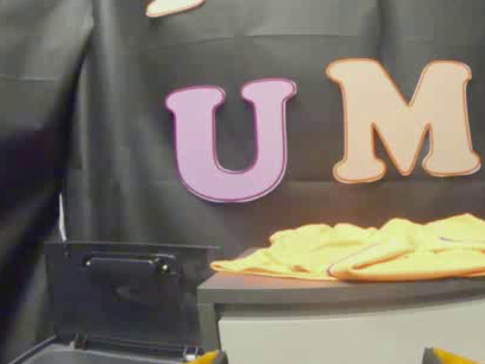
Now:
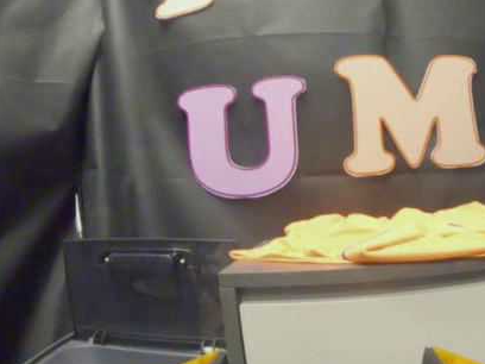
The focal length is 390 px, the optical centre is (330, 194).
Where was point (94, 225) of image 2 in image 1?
[77, 227]
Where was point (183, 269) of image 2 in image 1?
[166, 275]
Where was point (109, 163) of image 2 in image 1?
[94, 164]
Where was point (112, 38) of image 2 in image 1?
[101, 36]
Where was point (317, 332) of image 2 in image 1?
[300, 350]
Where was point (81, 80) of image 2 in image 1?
[68, 78]
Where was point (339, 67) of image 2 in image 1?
[331, 70]
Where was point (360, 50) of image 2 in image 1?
[353, 53]
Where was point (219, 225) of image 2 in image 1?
[204, 230]
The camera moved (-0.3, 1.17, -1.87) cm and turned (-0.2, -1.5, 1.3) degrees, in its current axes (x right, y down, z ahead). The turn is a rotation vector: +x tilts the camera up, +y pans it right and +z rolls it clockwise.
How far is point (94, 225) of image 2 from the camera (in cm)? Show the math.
Match in image 1: (77, 227)
Lens distortion: too large to triangulate
Estimated depth ≈ 78.5 cm
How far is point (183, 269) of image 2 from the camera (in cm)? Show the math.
Match in image 1: (166, 275)
Lens distortion: too large to triangulate
Estimated depth ≈ 60.5 cm
